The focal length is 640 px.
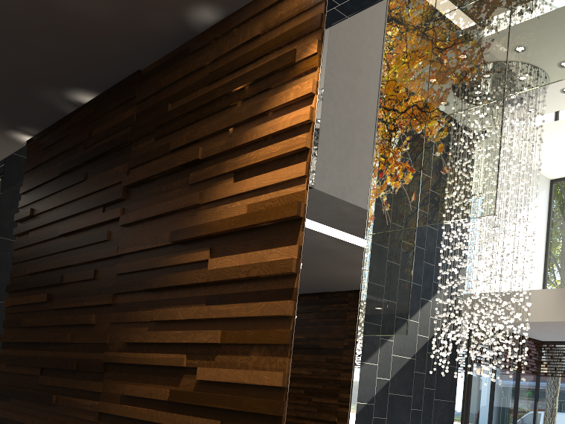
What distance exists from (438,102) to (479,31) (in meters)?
0.37

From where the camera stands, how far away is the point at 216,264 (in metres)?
2.46

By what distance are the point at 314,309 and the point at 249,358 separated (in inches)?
11.2

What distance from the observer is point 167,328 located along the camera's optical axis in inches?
104

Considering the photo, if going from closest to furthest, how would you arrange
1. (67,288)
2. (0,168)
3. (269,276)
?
(269,276) → (67,288) → (0,168)

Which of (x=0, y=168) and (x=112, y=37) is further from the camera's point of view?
(x=0, y=168)

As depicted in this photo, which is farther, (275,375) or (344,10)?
(344,10)

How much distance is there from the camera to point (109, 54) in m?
3.26

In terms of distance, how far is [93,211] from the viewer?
135 inches

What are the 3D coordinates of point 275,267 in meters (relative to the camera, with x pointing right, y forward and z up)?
(-0.02, 2.17, -0.18)

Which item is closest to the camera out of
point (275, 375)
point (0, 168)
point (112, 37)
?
point (275, 375)

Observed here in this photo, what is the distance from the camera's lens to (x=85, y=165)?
366 cm

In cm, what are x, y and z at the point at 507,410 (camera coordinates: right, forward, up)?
(399, 1087, -346)

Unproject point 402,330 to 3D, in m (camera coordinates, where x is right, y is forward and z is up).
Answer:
(0.62, 3.26, -0.60)

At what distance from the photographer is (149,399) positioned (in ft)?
8.56

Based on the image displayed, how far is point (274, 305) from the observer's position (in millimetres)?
2126

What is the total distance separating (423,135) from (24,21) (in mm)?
1971

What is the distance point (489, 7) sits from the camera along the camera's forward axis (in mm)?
3443

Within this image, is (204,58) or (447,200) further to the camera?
(447,200)

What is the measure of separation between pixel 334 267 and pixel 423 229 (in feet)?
25.8

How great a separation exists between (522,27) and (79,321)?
2574mm

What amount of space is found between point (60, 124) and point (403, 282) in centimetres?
225

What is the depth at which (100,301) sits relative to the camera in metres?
3.12
